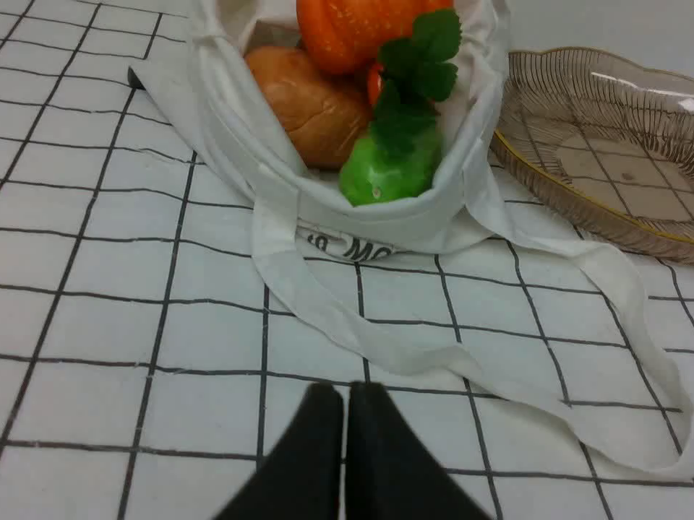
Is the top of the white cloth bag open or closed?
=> It's open.
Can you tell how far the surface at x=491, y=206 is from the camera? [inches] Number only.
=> 14.3
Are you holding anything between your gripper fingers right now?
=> No, nothing.
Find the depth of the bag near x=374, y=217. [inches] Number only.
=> 12.3
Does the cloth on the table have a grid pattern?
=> Yes, it does.
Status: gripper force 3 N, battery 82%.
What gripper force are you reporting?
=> My gripper force is 3 N.
